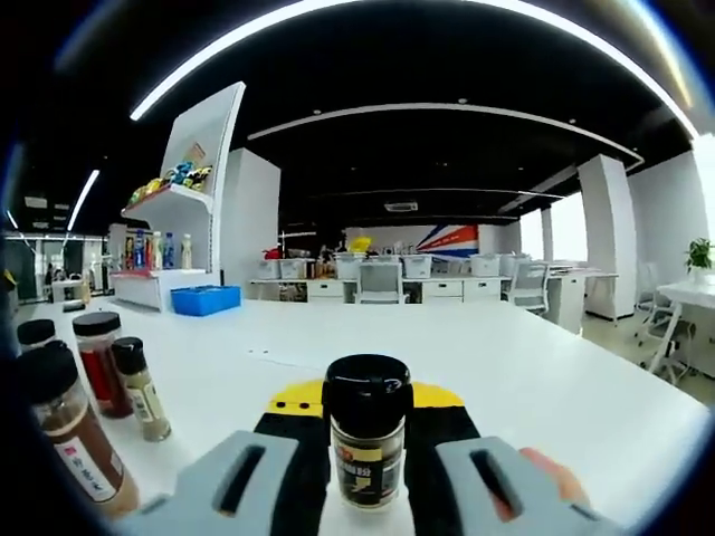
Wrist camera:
Pixel column 525, row 295 or the black-capped spice bottle located at column 365, row 444, which one's closer? Tell me briefly. I'd say the black-capped spice bottle located at column 365, row 444.
Camera-to-pixel column 431, row 352 range, in cm? Tell me briefly. 42.8 cm, roughly.
Estimate the true distance between the black-capped spice bottle located at column 365, row 444 and pixel column 408, row 329. (in cm) Tell me briefly. They're about 52.4 cm apart.
Work out whether pixel column 199, row 351 or pixel column 408, row 329 is the more distant one. Tell me briefly. Looks like pixel column 408, row 329.
